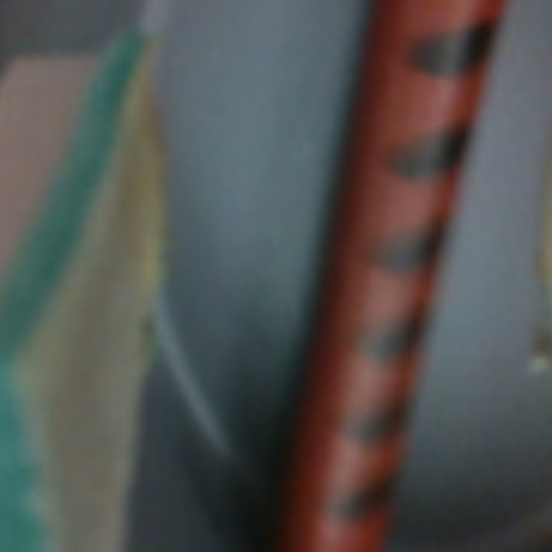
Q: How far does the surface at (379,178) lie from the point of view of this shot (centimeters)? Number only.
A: 14.4
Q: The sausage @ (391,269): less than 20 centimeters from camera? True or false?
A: true
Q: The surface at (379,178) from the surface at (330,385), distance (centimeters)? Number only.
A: 3.4
